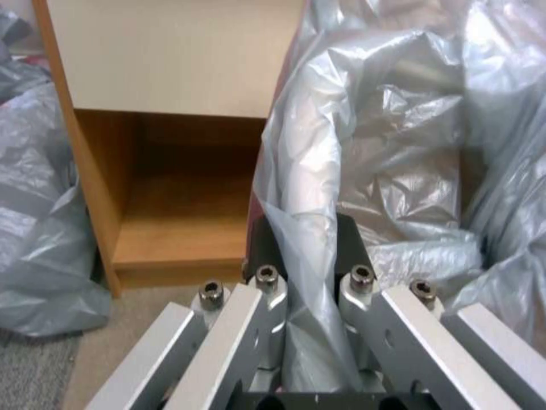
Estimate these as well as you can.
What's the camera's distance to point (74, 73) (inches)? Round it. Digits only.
12
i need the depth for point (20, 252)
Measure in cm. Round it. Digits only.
38
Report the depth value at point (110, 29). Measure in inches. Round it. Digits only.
11
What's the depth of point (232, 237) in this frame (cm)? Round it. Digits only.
52
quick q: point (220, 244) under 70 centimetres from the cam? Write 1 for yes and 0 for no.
1
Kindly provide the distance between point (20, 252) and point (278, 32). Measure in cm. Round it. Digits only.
41
